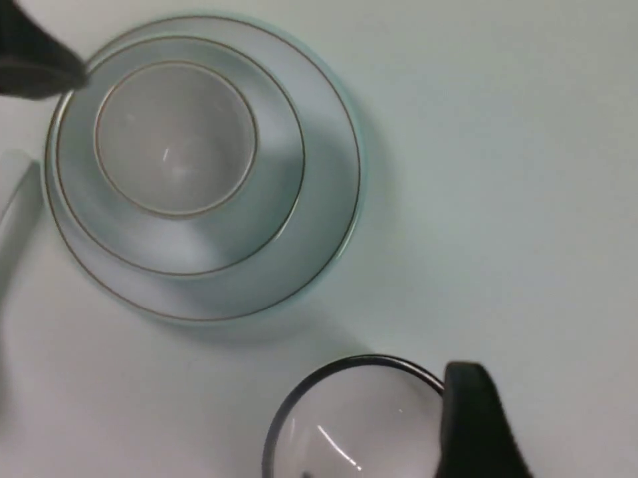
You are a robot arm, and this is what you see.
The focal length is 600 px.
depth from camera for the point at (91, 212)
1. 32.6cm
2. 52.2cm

1. 32.6cm

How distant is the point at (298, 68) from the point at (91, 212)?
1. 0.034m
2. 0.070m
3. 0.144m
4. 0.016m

3. 0.144m

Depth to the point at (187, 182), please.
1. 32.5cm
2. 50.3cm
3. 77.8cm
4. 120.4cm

1. 32.5cm

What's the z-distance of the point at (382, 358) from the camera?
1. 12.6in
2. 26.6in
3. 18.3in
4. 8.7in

1. 12.6in

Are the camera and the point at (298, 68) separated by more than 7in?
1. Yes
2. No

1. Yes

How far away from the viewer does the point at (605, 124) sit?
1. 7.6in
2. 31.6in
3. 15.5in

3. 15.5in

